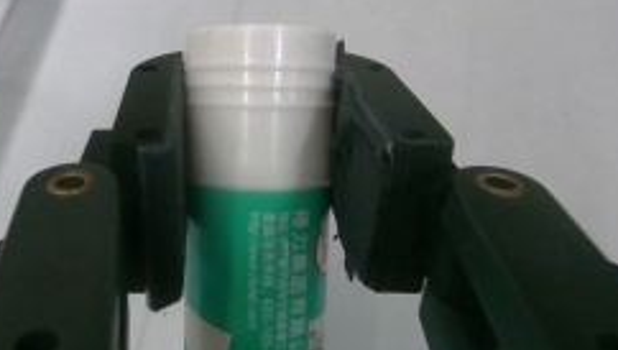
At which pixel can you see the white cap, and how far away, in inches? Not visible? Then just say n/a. (259, 111), 3.5 inches
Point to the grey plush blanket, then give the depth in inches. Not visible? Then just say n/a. n/a
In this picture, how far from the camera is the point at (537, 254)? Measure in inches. 2.8
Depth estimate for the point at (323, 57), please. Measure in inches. 3.7
